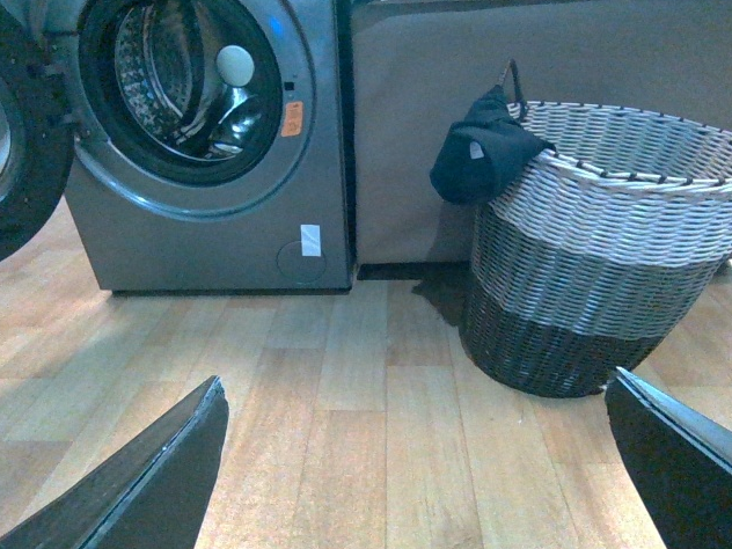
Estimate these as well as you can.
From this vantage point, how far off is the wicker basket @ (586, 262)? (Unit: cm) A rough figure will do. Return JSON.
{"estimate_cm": 65}
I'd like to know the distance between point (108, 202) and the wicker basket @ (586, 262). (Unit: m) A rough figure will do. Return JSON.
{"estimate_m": 0.91}
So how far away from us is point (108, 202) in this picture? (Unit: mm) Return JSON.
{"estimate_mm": 954}
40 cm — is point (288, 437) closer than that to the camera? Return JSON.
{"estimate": false}
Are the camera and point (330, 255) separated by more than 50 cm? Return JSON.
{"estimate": true}
